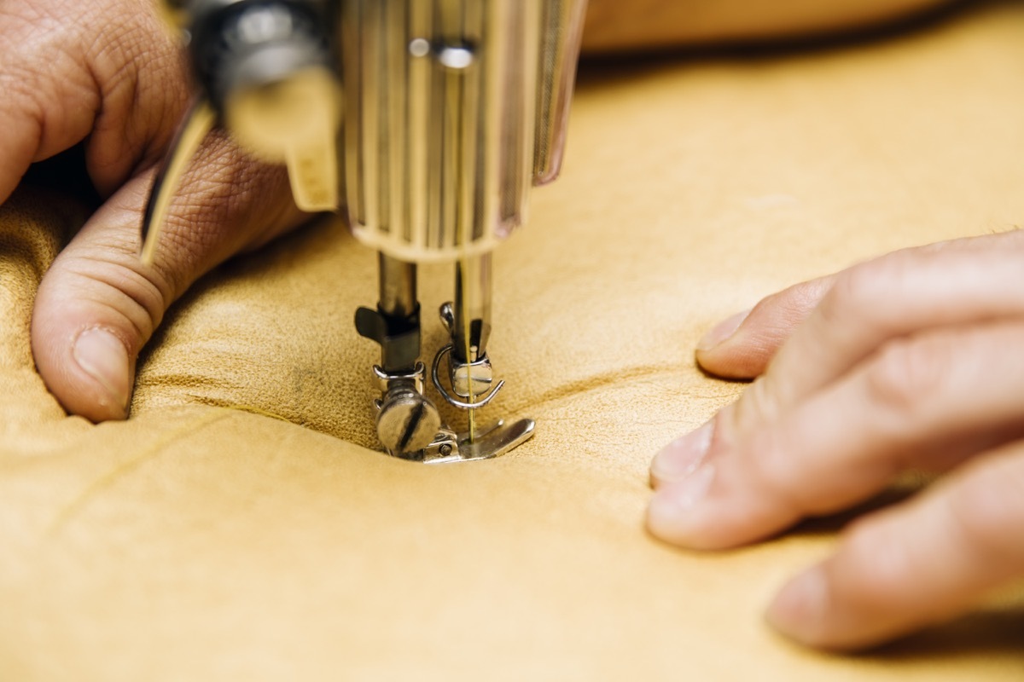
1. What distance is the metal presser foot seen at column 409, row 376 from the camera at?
26.4cm
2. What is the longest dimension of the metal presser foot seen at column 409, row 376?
4.2cm
